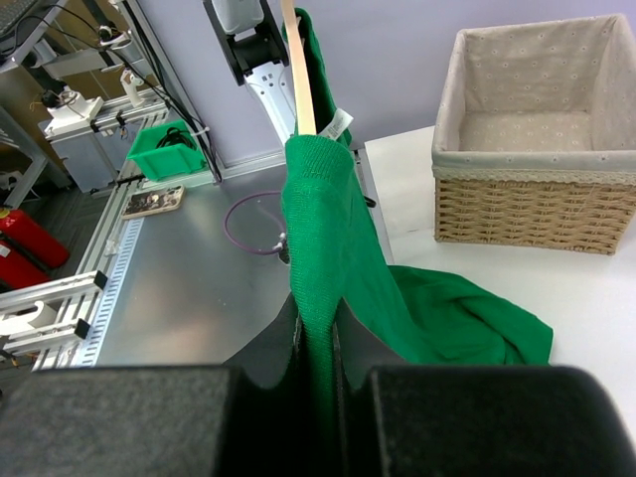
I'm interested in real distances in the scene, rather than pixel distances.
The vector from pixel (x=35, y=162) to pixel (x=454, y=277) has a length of 294.6 centimetres.
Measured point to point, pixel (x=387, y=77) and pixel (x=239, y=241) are 44.2 centimetres apart.
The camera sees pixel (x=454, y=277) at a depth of 53.9 centimetres.
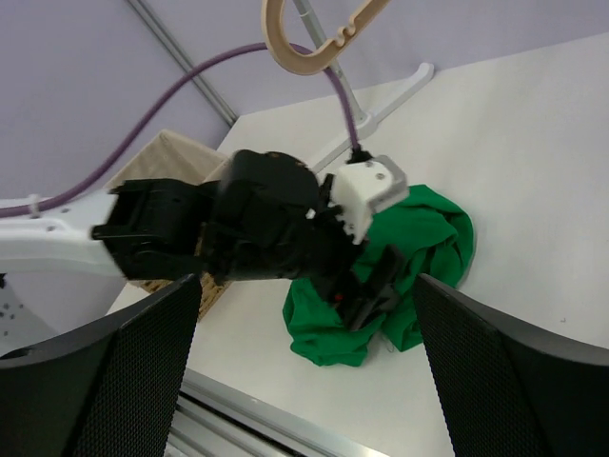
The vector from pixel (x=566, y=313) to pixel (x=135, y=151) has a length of 92.9 centimetres.
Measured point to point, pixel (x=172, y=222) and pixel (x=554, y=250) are 42.2 centimetres apart.
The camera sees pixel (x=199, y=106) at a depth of 106.6 centimetres.
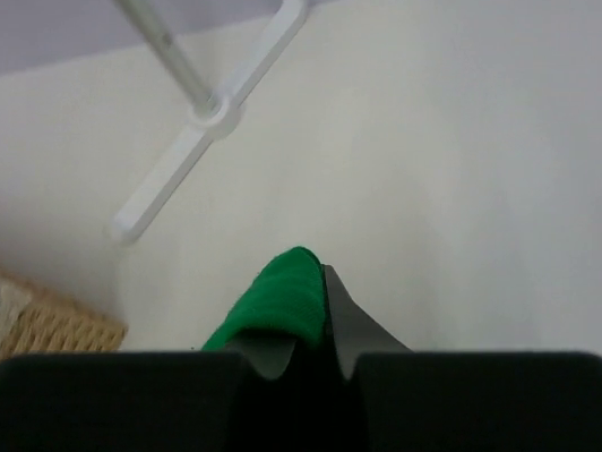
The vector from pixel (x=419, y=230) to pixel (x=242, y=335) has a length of 35.8 centimetres.
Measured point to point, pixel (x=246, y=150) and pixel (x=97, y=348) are 25.8 centimetres apart.
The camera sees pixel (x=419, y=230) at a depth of 42.4 centimetres.
